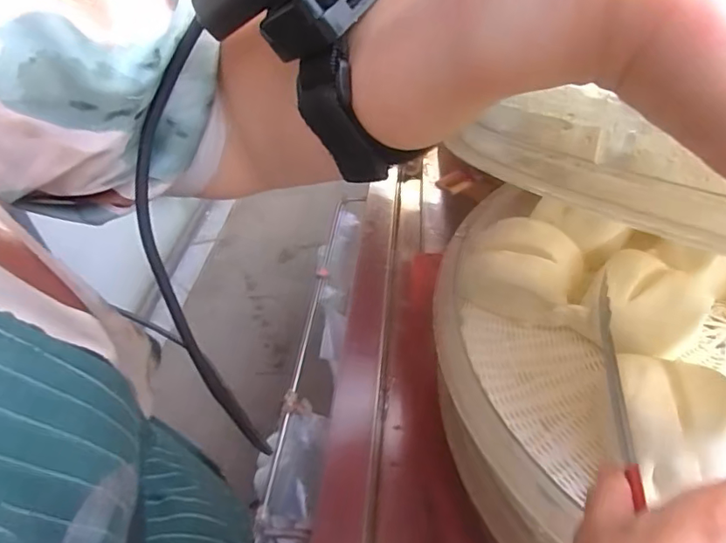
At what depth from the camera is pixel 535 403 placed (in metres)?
0.425

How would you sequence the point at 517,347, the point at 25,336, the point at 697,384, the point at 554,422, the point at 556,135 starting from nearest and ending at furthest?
the point at 25,336 < the point at 556,135 < the point at 697,384 < the point at 554,422 < the point at 517,347

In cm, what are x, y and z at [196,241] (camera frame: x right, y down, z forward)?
(-65.6, -13.0, 216.9)

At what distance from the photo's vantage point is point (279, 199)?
2295 millimetres

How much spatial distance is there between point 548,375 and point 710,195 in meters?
0.277

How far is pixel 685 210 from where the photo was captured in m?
0.198

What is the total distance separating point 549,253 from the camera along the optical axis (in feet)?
1.508

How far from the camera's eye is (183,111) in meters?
0.220

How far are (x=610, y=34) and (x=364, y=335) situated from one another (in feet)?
3.329

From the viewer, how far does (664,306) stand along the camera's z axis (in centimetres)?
40.6

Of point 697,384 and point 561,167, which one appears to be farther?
point 697,384

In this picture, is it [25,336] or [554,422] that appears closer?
[25,336]

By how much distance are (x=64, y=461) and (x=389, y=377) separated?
50.1 cm

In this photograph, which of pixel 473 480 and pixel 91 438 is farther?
pixel 473 480

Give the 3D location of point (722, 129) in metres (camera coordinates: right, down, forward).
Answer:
(0.079, -0.031, 0.109)

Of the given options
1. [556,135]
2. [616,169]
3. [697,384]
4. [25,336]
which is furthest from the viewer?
[697,384]

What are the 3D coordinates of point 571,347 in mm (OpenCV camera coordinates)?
(182, 65, 459)

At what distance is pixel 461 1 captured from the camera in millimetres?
129

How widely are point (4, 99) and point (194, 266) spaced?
1.971m

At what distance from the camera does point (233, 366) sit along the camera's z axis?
163.6cm

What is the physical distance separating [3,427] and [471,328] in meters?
0.377

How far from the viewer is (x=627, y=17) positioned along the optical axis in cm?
10.5

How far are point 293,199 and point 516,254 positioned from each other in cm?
187.0
